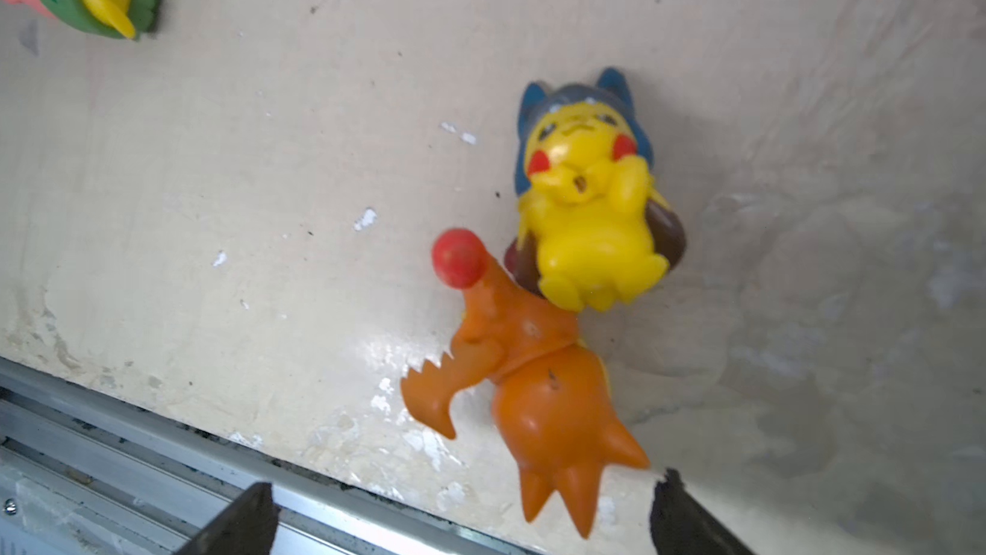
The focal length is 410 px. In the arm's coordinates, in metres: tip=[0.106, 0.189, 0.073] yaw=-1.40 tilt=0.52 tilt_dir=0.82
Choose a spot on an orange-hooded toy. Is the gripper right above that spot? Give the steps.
Orange-hooded toy: at (517, 346)
Going straight down, the gripper lands at: (514, 410)
Gap right in the image ≈ 0.007 m
Gap up in the image ≈ 0.029 m
Image right, in the arm's axes = (cos(yaw), sin(yaw)) = (cos(-1.40), sin(-1.40)) = (0.170, -0.985)
Image up, in the arm's axes = (-sin(yaw), cos(yaw)) = (0.985, 0.170)
Move = gap right × image right + gap up × image up = 0.007 × (0.170, -0.985) + 0.029 × (0.985, 0.170) = (0.030, -0.002) m
New position = tip + move = (0.106, 0.189) + (0.030, -0.002) = (0.136, 0.187) m
Length of the move = √(0.030² + (-0.002)²) = 0.030 m
Lined up (within 0.02 m)? 0.030 ≥ 0.02, so no
